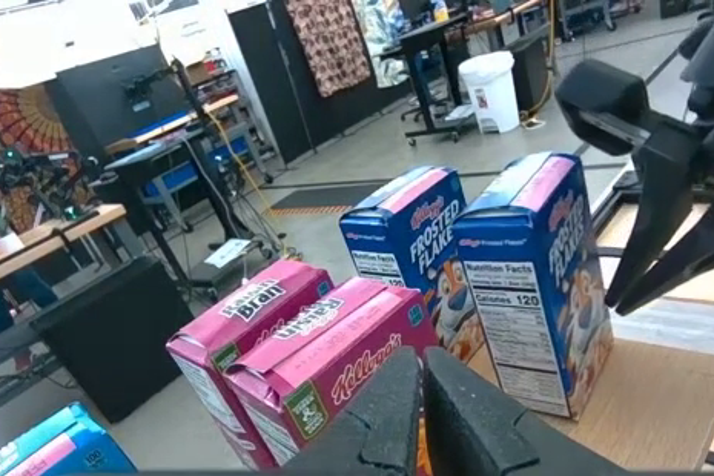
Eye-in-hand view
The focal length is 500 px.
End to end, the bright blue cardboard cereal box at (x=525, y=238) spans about 0.137 metres.
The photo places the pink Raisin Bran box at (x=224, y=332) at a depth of 0.213 metres.
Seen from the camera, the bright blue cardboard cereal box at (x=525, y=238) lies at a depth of 0.217 metres.
